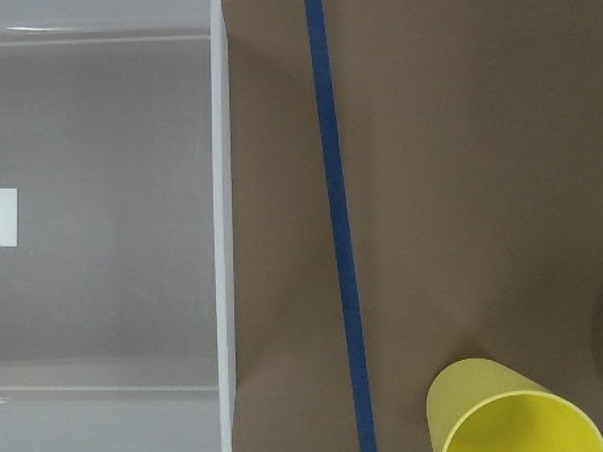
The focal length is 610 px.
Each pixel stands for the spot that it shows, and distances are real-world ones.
**Question:** Please determine how far apart the spot at pixel <497, 402> and the spot at pixel <469, 99> are. A rough figure will do.
**Answer:** 17cm

**Question:** Depth to the spot at pixel <192, 46>, please. A rough figure will do.
**Answer:** 35cm

**Question:** In this photo, does the spot at pixel <95, 70> lie less than 50cm from the point the shot was taken from? Reply YES or NO.
**Answer:** YES

